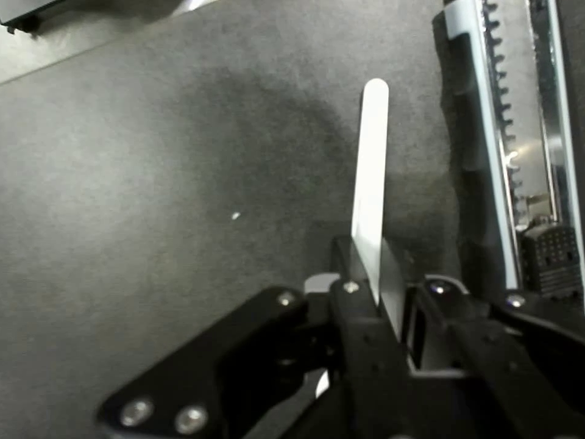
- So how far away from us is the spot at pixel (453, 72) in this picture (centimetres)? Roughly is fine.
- 15 centimetres
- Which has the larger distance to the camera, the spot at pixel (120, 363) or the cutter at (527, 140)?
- the spot at pixel (120, 363)
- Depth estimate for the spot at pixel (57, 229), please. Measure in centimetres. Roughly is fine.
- 17 centimetres
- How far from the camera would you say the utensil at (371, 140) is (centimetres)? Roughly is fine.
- 16 centimetres
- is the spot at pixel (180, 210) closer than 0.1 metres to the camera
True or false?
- false
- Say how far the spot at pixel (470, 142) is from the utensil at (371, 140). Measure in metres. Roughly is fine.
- 0.03 metres
